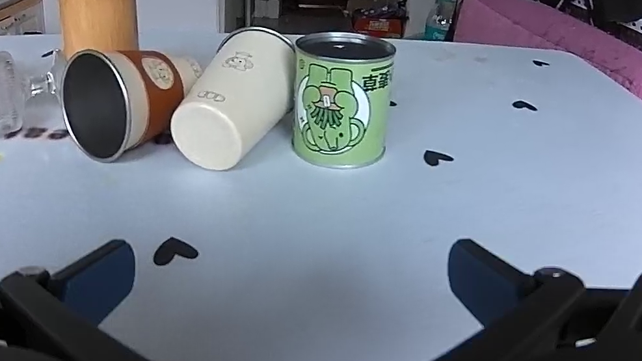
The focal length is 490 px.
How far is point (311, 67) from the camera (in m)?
0.324
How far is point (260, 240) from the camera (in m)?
0.268
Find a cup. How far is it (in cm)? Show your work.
Pixel: (243, 93)
Edge pixels: (202, 74), (275, 124)
Apparent size = sqrt((275 - 202)^2 + (124 - 74)^2) = 88 px
Real size: about 6.3 cm
Distance = focal length * real size / apparent size = 490 * 6.3 / 88 = 35.1 cm
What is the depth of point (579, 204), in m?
0.300
